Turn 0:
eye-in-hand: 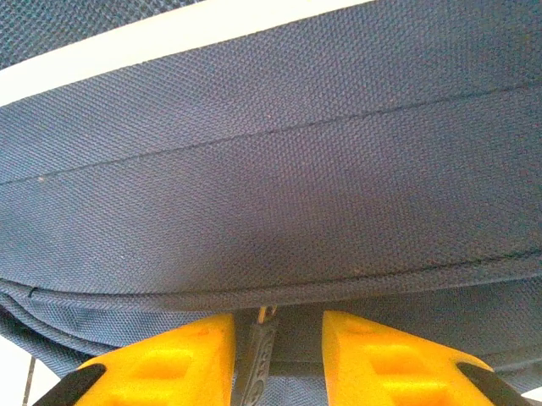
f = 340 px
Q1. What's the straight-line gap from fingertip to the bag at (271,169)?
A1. 1.8in

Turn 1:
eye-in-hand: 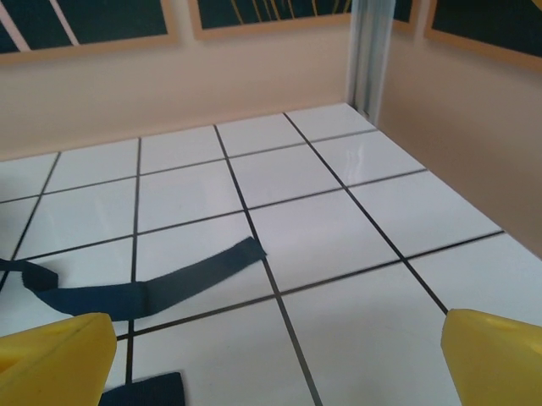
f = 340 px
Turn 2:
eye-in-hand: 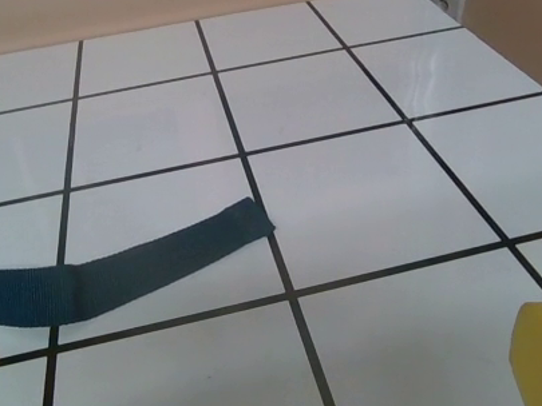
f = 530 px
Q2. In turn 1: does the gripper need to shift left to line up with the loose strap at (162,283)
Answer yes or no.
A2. yes

